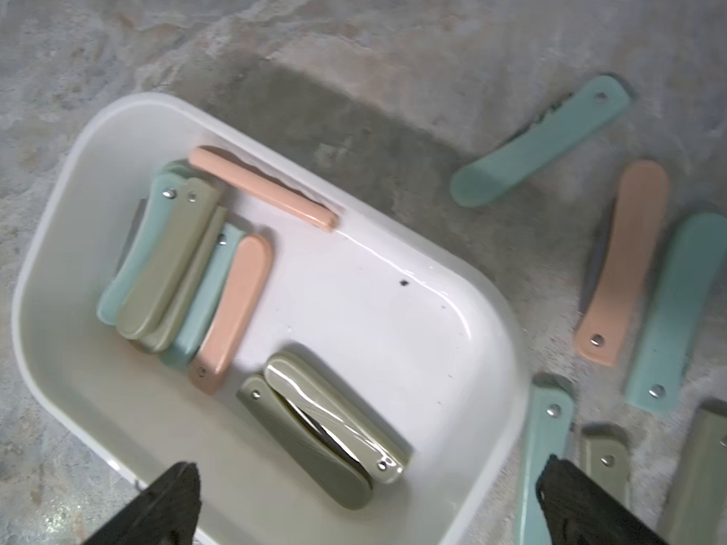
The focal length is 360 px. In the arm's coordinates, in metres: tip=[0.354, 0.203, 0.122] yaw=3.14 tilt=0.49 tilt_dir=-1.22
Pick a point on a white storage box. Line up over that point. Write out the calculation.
White storage box: pixel (420, 341)
Going straight down, the gripper lands at: (400, 369)
Gap right in the image ≈ 0.011 m
Gap up in the image ≈ 0.015 m
Image right, in the arm's axes = (cos(yaw), sin(yaw)) = (cos(3.14), sin(3.14)) = (-1.000, 0.002)
Image up, in the arm's axes = (-sin(yaw), cos(yaw)) = (-0.002, -1.000)
Move = gap right · image right + gap up · image up = 0.011 · (-1.000, 0.002) + 0.015 · (-0.002, -1.000) = (-0.011, -0.015) m
New position = tip + move = (0.354, 0.203) + (-0.011, -0.015) = (0.343, 0.188) m
Distance to move = √((-0.011)² + (-0.015)²) = 0.019 m
Lined up before the move (within 0.02 m)? 0.019 < 0.02, so yes
